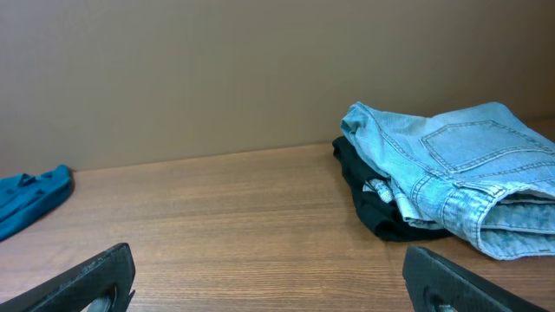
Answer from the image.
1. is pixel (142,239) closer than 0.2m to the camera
no
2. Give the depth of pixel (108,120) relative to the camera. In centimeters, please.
64.2
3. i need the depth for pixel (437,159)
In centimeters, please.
39.4
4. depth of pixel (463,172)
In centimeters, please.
35.9
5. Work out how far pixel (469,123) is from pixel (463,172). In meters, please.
0.144
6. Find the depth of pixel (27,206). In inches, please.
21.4
